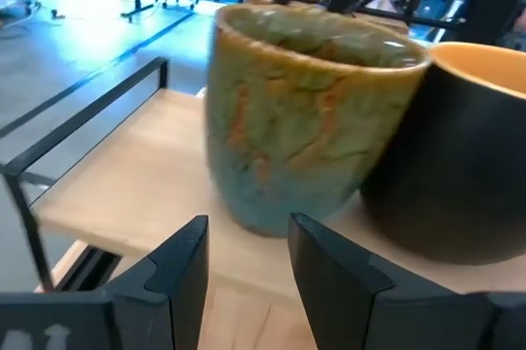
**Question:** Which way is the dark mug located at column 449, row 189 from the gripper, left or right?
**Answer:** It's right for the dark mug located at column 449, row 189.

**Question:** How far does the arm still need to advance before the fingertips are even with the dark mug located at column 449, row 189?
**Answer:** Around 46 mm forward.

